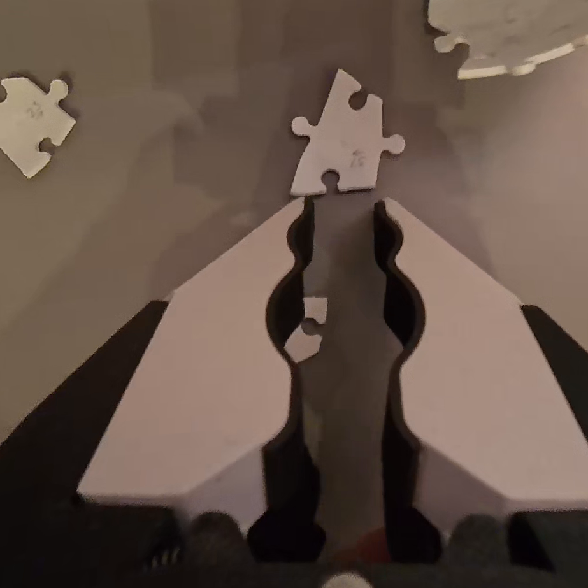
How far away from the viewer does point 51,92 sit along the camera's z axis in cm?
16.7

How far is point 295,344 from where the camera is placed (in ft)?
0.51

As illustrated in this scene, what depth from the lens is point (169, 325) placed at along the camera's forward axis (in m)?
0.09

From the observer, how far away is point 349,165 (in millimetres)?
153

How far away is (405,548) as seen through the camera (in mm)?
153

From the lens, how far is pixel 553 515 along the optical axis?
61 millimetres

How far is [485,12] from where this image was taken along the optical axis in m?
0.13

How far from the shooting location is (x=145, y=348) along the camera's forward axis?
8.8 centimetres
